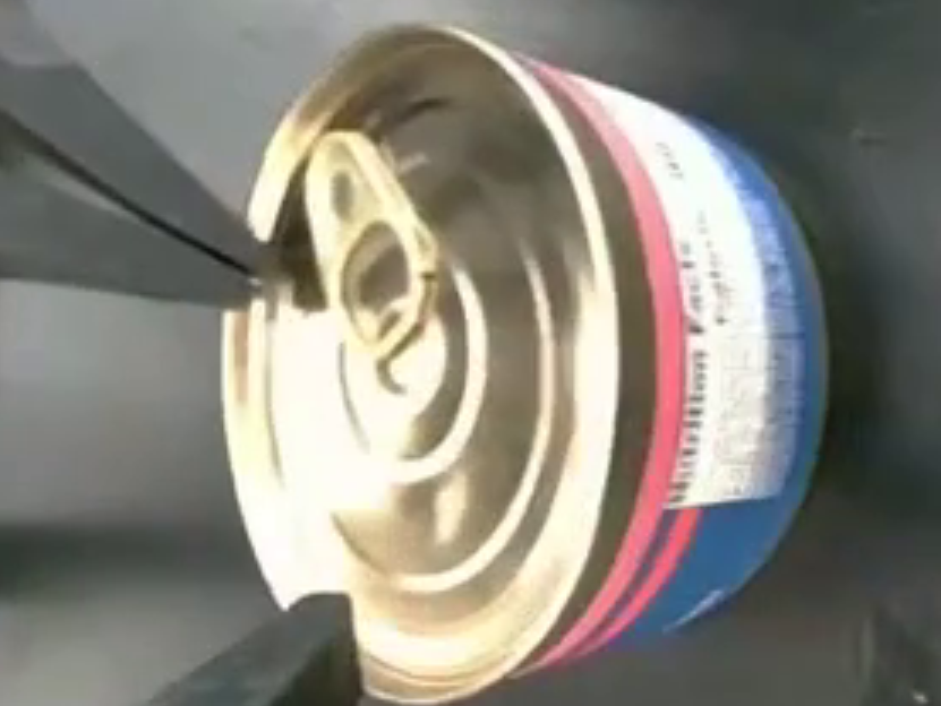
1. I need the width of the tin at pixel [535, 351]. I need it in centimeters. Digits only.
8.7
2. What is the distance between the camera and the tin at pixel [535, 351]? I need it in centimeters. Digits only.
12.4
